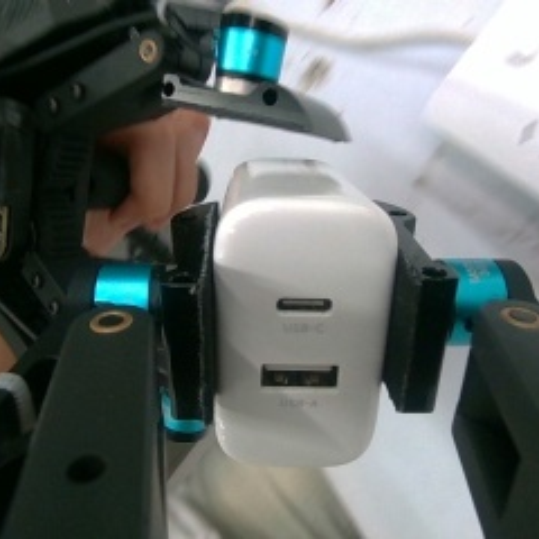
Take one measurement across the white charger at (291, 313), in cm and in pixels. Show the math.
True size ≈ 3.1 cm
Endpoints: (218, 313), (387, 313)
Size in pixels = 387 − 218 = 169 px
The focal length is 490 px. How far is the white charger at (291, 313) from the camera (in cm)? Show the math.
Depth = focal length × true size / size in pixels = 490 × 3.1 / 169 = 9.0 cm
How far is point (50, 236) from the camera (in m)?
0.151
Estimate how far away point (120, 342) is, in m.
0.068
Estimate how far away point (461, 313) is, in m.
0.086
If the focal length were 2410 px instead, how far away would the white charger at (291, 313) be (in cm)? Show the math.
Depth = focal length × true size / size in pixels = 2410 × 3.1 / 169 = 44.2 cm
